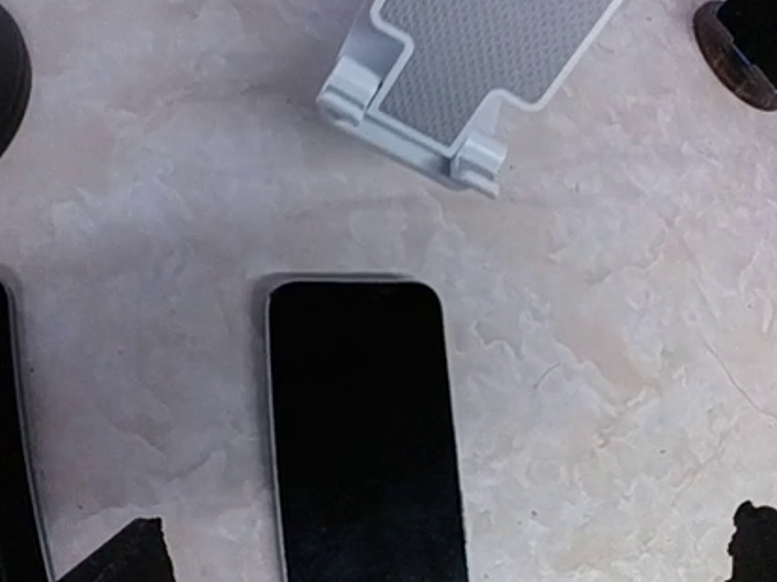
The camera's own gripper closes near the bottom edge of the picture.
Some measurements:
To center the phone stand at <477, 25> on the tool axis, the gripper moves 1.0 cm right and 5.8 cm up.
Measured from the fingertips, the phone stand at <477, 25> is 15.4 cm away.
